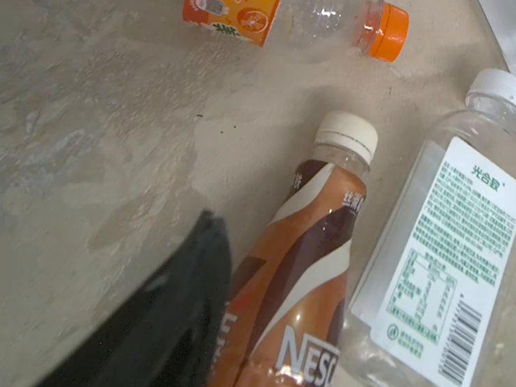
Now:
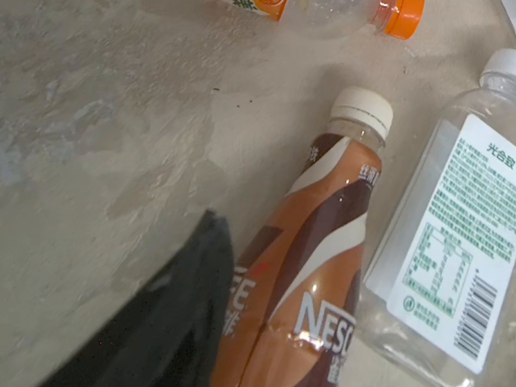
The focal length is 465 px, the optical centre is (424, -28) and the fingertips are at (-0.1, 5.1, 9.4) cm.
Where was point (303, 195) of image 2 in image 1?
[286, 224]
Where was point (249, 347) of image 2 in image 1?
[230, 384]
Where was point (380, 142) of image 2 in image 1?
[365, 166]
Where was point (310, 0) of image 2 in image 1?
[294, 24]
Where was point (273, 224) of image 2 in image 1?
[256, 255]
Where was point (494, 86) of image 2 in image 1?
[479, 107]
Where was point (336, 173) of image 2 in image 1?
[320, 201]
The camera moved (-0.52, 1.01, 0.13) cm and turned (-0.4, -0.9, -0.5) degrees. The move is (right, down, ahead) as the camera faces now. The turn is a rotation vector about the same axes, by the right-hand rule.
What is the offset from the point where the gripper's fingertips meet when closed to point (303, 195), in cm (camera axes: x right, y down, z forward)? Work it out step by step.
In image 1: (286, 224)
Lens distortion: small, but non-square pixels can throw off triangulation
Depth ≈ 20.6 cm
Right of the camera ≈ -5.4 cm
Down from the camera ≈ 9.3 cm
Offset = (right, down, depth) - fingertips = (-5.4, 9.3, 20.6) - (-0.1, 5.1, 9.4) = (-5.3, 4.2, 11.2) cm
Between the fingers? no
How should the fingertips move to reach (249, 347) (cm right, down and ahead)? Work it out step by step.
In image 1: (230, 384)
Lens distortion: small, but non-square pixels can throw off triangulation
Depth ≈ 16.4 cm
Right of the camera ≈ -6.2 cm
Down from the camera ≈ 12.5 cm
Offset = (right, down, depth) - fingertips = (-6.2, 12.5, 16.4) - (-0.1, 5.1, 9.4) = (-6.1, 7.4, 7.0) cm
Between the fingers? no
